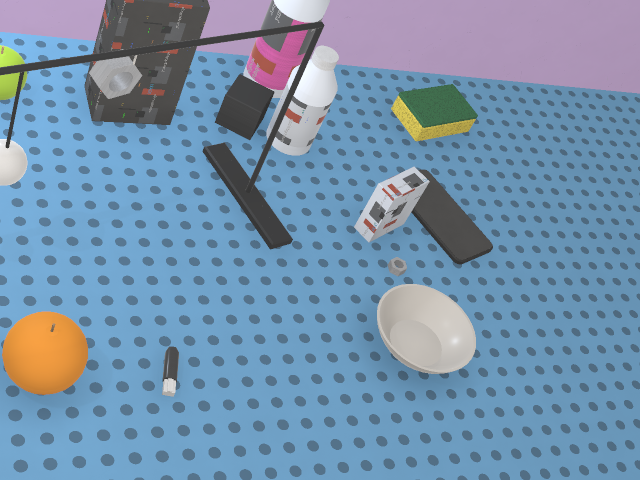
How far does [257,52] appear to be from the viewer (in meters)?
1.392

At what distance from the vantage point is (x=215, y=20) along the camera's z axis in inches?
72.02

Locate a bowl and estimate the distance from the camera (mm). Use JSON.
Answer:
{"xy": [425, 329], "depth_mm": 1246}

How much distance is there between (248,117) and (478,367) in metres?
0.411

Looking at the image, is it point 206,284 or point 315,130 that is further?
point 315,130

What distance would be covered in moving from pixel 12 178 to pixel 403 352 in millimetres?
472

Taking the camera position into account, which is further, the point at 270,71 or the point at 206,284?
the point at 270,71

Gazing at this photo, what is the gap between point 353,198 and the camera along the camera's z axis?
1.354 meters

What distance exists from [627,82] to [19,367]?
5.314ft

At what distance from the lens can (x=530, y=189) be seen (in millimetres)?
1491

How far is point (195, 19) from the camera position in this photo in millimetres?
1204

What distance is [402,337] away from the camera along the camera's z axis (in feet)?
4.022

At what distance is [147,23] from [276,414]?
44.8cm

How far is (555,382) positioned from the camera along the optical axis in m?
1.269

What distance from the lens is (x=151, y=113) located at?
130.0 cm

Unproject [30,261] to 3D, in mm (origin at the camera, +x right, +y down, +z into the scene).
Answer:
(-299, 22, 1121)

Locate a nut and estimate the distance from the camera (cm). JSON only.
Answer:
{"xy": [115, 76], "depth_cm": 101.6}

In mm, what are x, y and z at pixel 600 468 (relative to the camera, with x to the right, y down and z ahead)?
(312, 254, 1207)

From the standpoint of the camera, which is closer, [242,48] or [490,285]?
[490,285]
